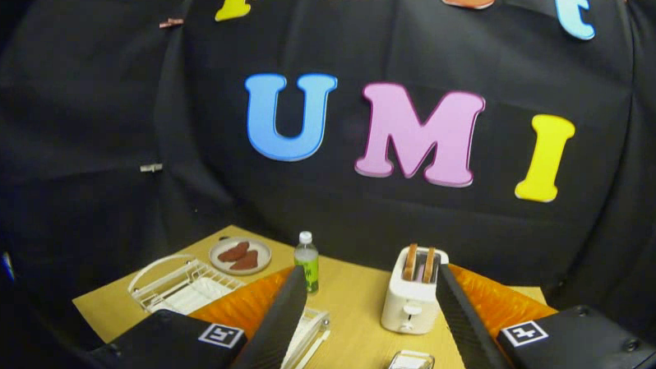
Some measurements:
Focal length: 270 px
[request] I'd like the distance from the camera to pixel 575,129. Round it. Say it as you would aloud.
[reply] twenty-one inches
[request] camera to pixel 382,200 distance pls
Round it. Say it as you would aloud.
[reply] thirty-one inches
[request] Work out which of pixel 424,334 and pixel 536,289 is closer to the camera.
[reply] pixel 424,334
